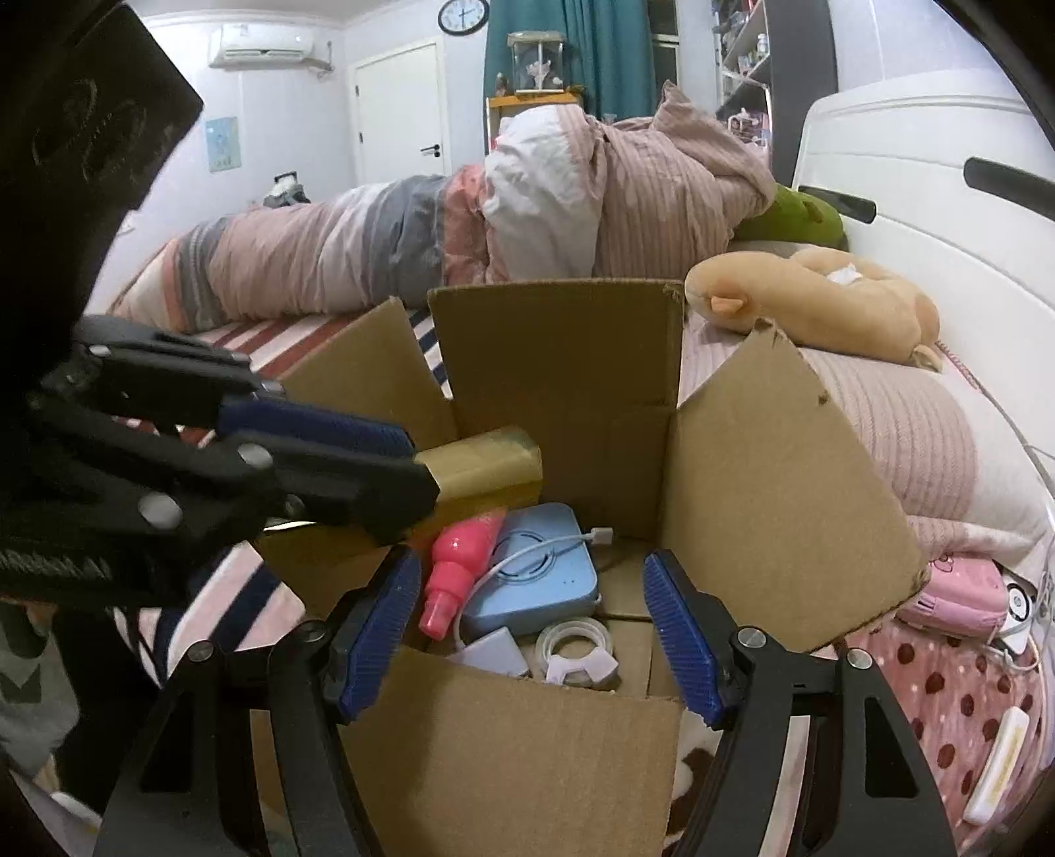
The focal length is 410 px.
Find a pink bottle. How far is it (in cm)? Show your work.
Position in the image: (462, 561)
Edge pixels: (431, 563), (479, 580)
Size in pixels = √((479 − 431)² + (580 − 563)²) = 51 px
Physical size ≈ 2.7 cm
Depth = focal length × physical size ÷ size in pixels = 410 × 2.7 ÷ 51 = 21.7 cm
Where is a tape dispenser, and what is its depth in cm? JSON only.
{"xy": [574, 650], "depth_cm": 20.7}
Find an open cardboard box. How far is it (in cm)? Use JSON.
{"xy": [779, 462], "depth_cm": 11.5}
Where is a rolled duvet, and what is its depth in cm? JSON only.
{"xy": [462, 225], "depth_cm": 56.2}
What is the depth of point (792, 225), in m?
0.543
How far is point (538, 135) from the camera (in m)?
0.454
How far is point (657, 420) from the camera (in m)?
0.209
